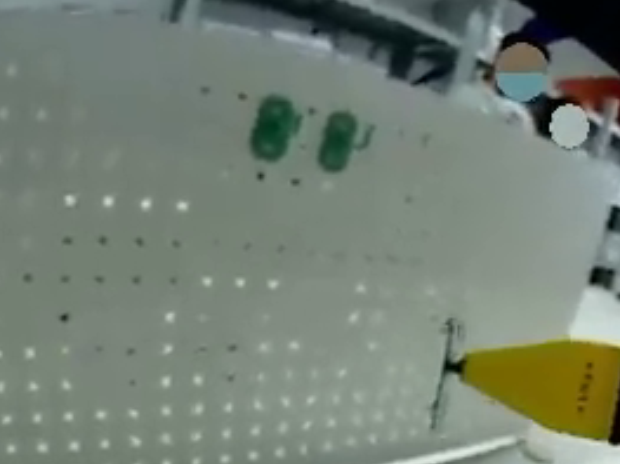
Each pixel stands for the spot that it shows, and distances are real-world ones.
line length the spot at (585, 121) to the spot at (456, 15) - 116.9 centimeters
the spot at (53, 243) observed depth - 29.9 centimeters
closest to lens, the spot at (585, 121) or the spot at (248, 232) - The spot at (248, 232)
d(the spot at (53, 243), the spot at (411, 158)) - 27.3 centimeters
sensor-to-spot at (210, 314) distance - 35.9 centimeters
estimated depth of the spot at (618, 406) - 10.3 centimeters
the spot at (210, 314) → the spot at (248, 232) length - 6.5 centimeters
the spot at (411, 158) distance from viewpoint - 39.6 centimeters
